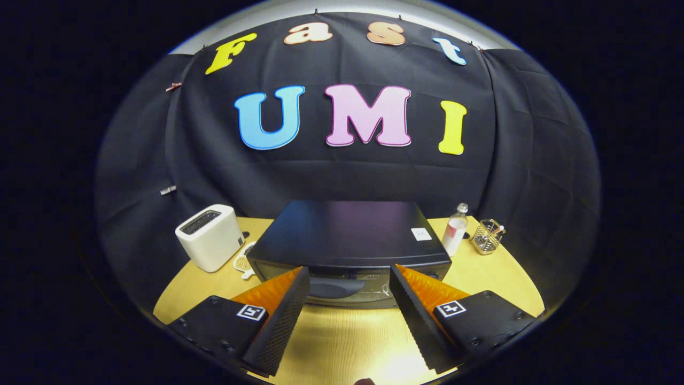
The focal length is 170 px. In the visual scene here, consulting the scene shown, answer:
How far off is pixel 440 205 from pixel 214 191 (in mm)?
1267

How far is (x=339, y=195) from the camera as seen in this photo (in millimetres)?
826

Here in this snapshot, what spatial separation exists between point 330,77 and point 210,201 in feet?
3.233

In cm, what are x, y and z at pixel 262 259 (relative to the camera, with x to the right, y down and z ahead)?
(-12.9, 10.4, 23.0)

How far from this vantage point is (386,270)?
0.220 meters

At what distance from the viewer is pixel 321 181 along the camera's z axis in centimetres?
79.3

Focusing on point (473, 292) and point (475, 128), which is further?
point (475, 128)

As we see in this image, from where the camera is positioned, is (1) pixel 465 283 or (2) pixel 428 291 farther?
(1) pixel 465 283

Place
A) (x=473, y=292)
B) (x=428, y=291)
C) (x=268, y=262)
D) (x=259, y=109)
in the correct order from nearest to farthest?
(x=428, y=291), (x=268, y=262), (x=473, y=292), (x=259, y=109)

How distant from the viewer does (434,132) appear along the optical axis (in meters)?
0.704

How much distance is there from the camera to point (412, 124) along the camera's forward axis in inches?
27.20

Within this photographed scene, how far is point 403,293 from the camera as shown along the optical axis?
0.102 m

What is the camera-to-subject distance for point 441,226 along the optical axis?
594 millimetres

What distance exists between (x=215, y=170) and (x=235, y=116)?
1.128ft

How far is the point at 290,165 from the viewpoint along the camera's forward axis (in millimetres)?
755

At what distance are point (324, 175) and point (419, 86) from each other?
682mm

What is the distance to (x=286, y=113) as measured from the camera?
2.138ft

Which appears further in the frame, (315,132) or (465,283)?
(315,132)

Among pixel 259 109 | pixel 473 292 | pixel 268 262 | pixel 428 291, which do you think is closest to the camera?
pixel 428 291

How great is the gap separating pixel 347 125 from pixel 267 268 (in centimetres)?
67.8

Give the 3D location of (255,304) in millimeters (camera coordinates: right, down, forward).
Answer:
(-57, 74, 78)

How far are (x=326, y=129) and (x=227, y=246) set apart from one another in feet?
2.094

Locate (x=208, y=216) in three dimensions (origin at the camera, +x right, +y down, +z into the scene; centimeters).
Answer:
(-41.6, 5.7, 40.2)
